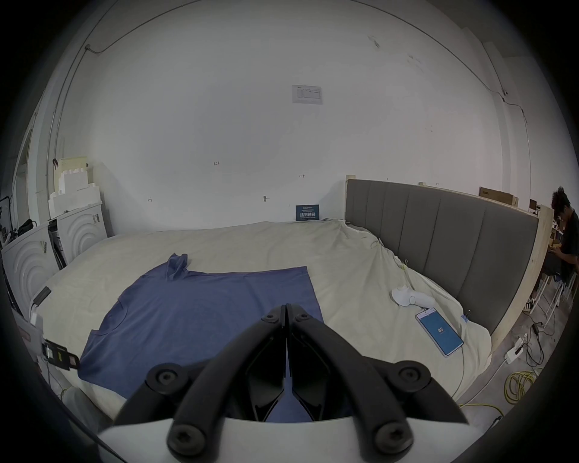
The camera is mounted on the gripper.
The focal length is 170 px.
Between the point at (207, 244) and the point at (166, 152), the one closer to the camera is the point at (207, 244).
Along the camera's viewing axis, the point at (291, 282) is 52 centimetres out.
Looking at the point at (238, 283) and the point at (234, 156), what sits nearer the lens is the point at (238, 283).
